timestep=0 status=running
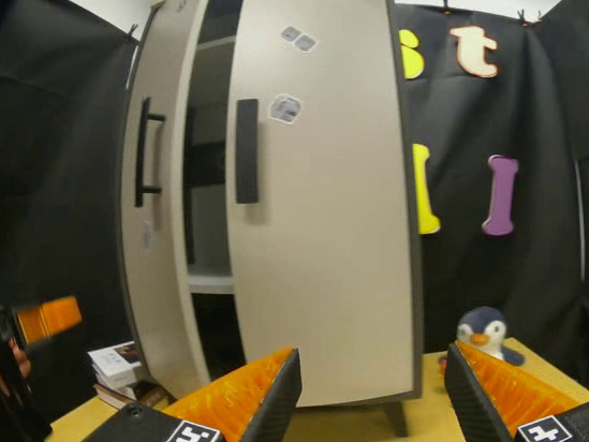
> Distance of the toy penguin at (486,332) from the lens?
43.1 cm
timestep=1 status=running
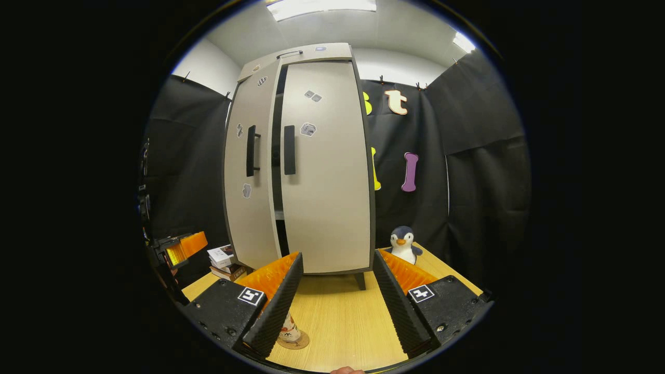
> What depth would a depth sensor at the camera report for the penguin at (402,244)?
47.8 cm
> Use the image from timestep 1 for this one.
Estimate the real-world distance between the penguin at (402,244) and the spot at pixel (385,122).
85.0 cm
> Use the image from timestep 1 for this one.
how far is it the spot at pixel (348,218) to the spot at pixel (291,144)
23.6 cm
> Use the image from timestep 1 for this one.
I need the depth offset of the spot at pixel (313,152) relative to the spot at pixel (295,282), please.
22.9 cm
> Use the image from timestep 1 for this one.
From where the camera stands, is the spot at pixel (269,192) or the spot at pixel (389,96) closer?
The spot at pixel (269,192)
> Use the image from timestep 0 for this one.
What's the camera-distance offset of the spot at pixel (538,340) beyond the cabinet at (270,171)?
46.7 cm
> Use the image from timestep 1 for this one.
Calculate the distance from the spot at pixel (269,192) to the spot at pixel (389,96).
112.5 cm
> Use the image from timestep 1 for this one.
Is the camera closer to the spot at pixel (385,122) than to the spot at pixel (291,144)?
No
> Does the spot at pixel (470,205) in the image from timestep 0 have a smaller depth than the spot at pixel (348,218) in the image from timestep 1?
No
